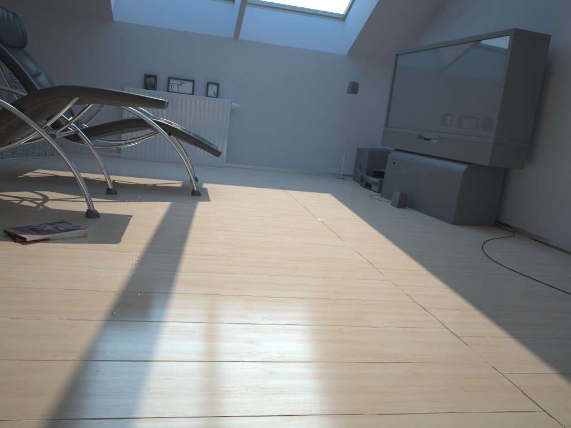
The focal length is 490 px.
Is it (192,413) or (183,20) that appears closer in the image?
(192,413)

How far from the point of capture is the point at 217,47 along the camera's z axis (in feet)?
18.8

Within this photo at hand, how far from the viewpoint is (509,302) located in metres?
2.13

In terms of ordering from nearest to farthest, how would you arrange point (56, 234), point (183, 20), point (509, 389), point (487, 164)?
point (509, 389), point (56, 234), point (487, 164), point (183, 20)

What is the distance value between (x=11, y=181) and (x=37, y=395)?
289 cm

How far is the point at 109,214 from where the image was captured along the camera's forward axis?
288 cm

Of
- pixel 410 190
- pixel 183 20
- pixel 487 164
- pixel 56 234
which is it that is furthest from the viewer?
pixel 183 20

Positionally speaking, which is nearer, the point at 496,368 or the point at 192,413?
the point at 192,413

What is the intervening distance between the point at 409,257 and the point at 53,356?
6.32 feet

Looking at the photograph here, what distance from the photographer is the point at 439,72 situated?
4.22 metres

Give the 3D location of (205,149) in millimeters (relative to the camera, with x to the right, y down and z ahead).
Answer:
(-624, -502, 3857)

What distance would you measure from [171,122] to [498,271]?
291 centimetres

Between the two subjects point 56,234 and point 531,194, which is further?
point 531,194

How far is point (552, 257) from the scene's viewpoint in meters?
3.11

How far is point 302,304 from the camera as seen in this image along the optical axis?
184 centimetres

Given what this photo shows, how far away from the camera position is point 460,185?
3.81m

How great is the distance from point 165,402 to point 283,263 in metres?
1.23

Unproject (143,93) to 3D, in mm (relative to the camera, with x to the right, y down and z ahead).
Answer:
(-1600, -1361, 5574)

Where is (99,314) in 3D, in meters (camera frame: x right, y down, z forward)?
(-0.59, 0.31, 1.56)

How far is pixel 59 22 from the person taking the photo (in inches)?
211

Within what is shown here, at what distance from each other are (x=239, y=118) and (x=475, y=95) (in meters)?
2.99

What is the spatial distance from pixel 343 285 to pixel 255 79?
430cm

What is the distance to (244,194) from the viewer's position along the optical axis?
4139mm
